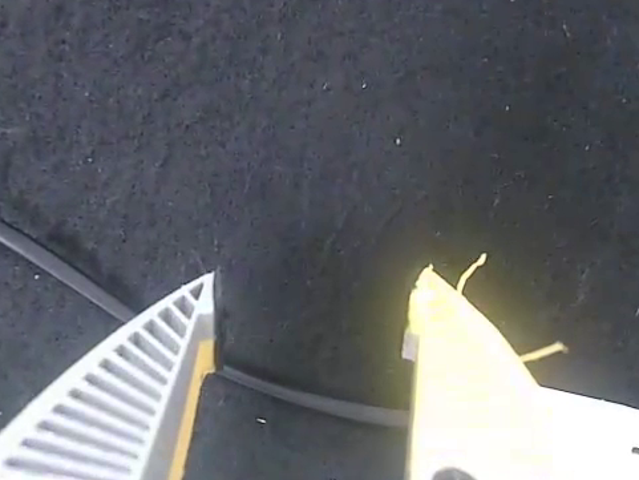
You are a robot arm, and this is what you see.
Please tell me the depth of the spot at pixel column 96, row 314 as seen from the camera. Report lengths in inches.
5.9 in
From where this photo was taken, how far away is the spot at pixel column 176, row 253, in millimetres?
154 mm
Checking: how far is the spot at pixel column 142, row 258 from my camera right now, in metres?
0.152 m
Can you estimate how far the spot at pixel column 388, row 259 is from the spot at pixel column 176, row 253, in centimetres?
5.6 cm
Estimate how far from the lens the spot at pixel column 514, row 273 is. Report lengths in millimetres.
171 mm
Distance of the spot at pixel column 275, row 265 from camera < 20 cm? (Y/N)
Y
